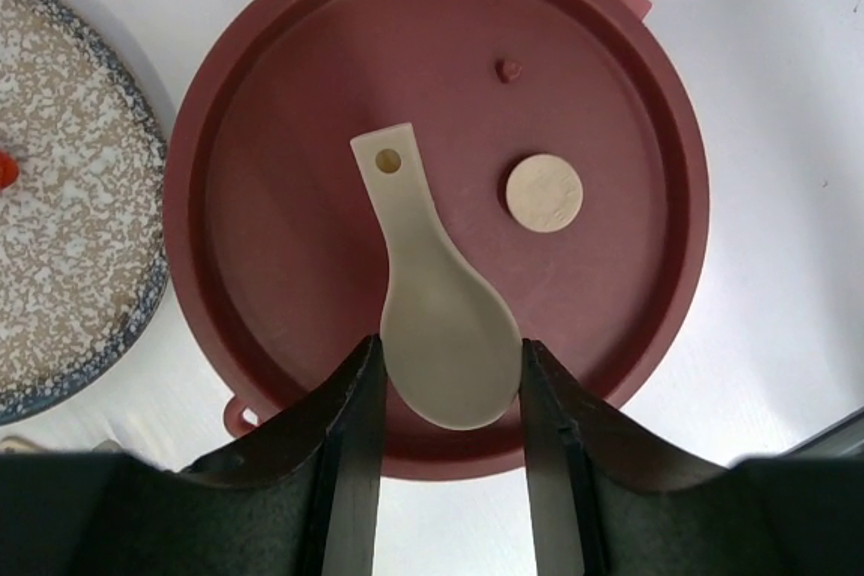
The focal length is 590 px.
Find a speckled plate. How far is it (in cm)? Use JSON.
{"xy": [75, 263], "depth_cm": 35.0}
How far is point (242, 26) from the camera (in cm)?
13.7
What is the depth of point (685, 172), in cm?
16.4
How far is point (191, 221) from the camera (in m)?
0.145
